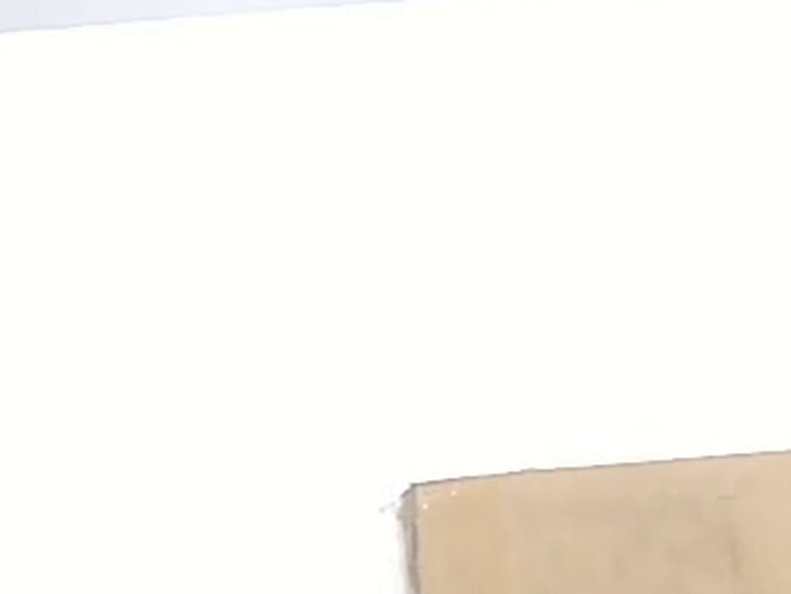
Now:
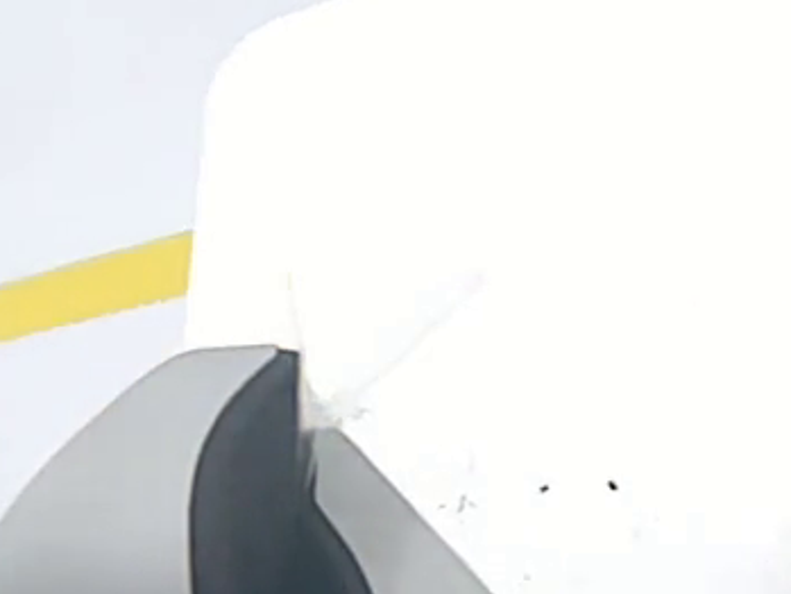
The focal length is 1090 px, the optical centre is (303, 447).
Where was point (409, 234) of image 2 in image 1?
out of view
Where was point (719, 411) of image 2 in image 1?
[192, 545]
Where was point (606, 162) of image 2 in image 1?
[125, 274]
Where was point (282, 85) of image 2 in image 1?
out of view
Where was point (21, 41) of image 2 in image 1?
out of view
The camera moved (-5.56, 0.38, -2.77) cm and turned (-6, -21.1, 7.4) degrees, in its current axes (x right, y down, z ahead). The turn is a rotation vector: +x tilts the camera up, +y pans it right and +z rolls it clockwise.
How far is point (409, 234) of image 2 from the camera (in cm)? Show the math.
Match in image 1: out of view, so can't triangulate
Depth ≈ 55.7 cm
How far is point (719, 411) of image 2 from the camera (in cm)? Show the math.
Match in image 1: (192, 545)
Lens distortion: small
Corrected for the turn = (192, 545) rotated by (6, 21.1, -7.4) degrees = (606, 418)
Shift in x = 606 − 719 = -113 px
Pixels from centre = 606 − 303 = 303 px
Depth = (focal length × move right − pixels from centre × move ahead) / shift = (1090 × (-5.56) − 303 × (-2.77)) / (-113) = (-6060.4 − (-839.31)) / (-113) = -5221.09 / (-113) = 46.2 cm
